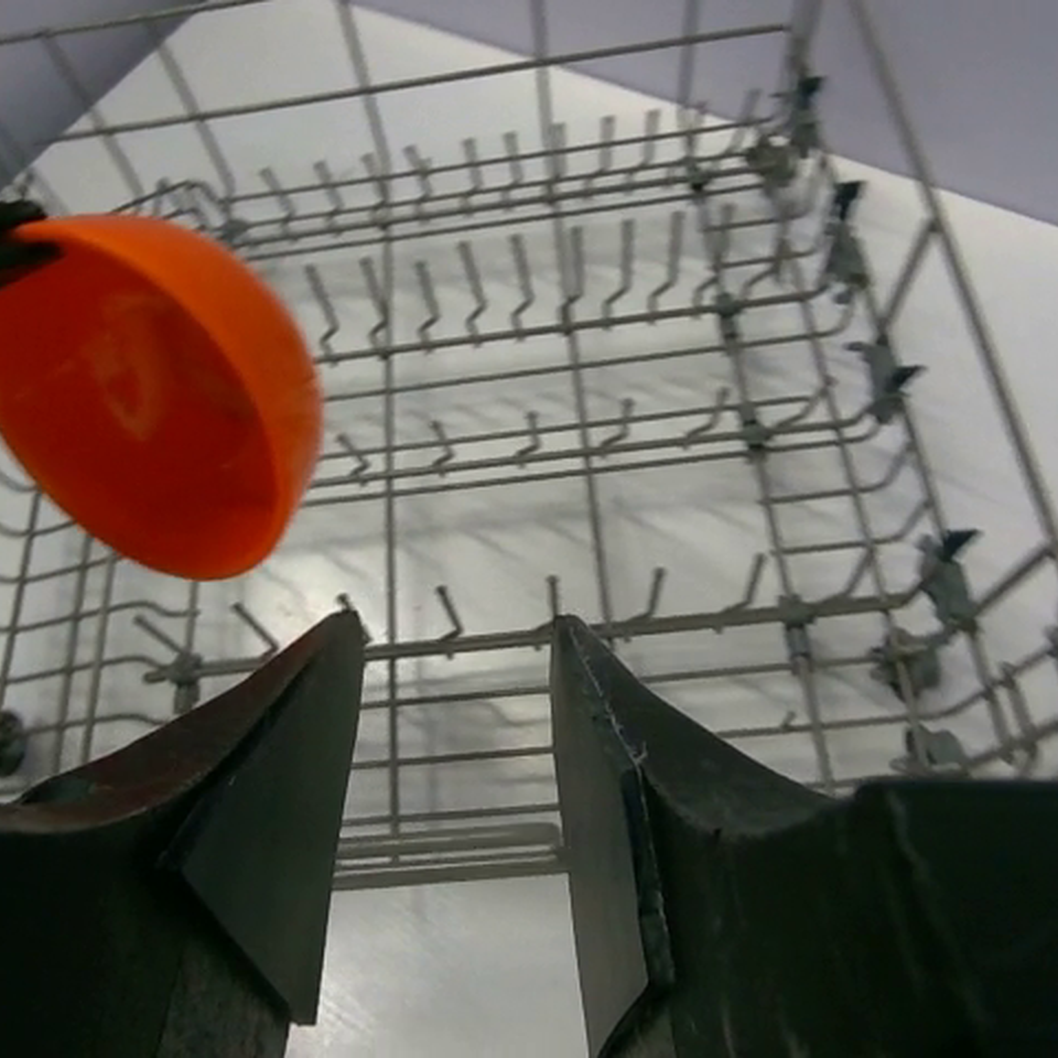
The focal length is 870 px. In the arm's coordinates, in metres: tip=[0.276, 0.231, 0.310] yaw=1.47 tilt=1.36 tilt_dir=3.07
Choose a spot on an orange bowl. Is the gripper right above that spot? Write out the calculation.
Orange bowl: pixel (144, 375)
Spot straight below the gripper: (567, 848)
Gap right in the picture ~ -0.118 m
Gap up in the picture ~ 0.120 m
Picture right, in the arm's axes = (cos(yaw), sin(yaw)) = (cos(1.47), sin(1.47)) = (0.101, 0.995)
Picture up, in the arm's axes = (-sin(yaw), cos(yaw)) = (-0.995, 0.101)
Move = gap right * picture right + gap up * picture up = -0.118 * (0.101, 0.995) + 0.120 * (-0.995, 0.101) = (-0.131, -0.105) m
Target = tip + move = (0.276, 0.231) + (-0.131, -0.105) = (0.145, 0.126) m
Distance to move = sqrt((-0.131)**2 + (-0.105)**2) = 0.168 m
Lined up (within 0.02 m)? 0.168 >= 0.02, so no
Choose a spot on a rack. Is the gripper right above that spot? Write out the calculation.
Rack: pixel (633, 347)
Spot straight below the gripper: (567, 848)
Gap right in the picture ~ 0.051 m
Gap up in the picture ~ 0.278 m
Picture right, in the arm's axes = (cos(yaw), sin(yaw)) = (cos(1.47), sin(1.47)) = (0.101, 0.995)
Picture up, in the arm's axes = (-sin(yaw), cos(yaw)) = (-0.995, 0.101)
Move = gap right * picture right + gap up * picture up = 0.051 * (0.101, 0.995) + 0.278 * (-0.995, 0.101) = (-0.271, 0.079) m
Target = tip + move = (0.276, 0.231) + (-0.271, 0.079) = (0.005, 0.310) m
Distance to move = sqrt((-0.271)**2 + 0.079**2) = 0.282 m
Lined up (within 0.02 m)? 0.282 >= 0.02, so no
